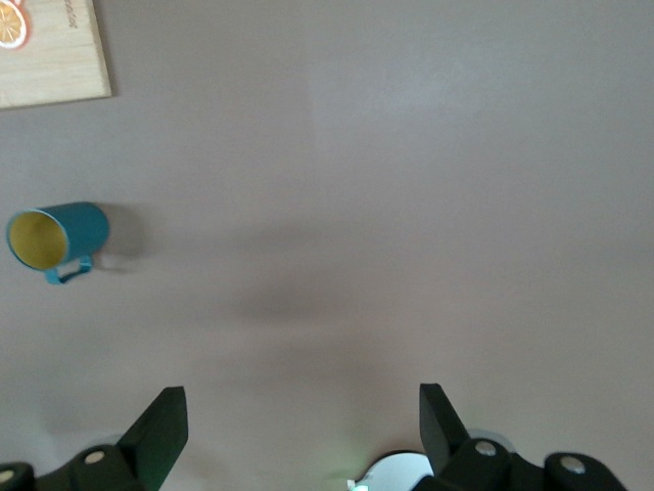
### Need depth of the spot at <618, 302> from the camera. Answer in cm.
about 57.8 cm

### Need depth of the spot at <278, 254> from the camera. Answer in cm.
about 58.4 cm

### Need depth of the spot at <184, 159> from the camera. Answer in cm.
about 55.7 cm

### Need depth of the spot at <460, 46> from the camera. Answer in cm.
about 50.7 cm

### Need depth of the spot at <407, 118> from the camera. Answer in cm.
about 53.1 cm

### Need depth of the spot at <276, 218> from the camera. Answer in cm.
about 57.1 cm

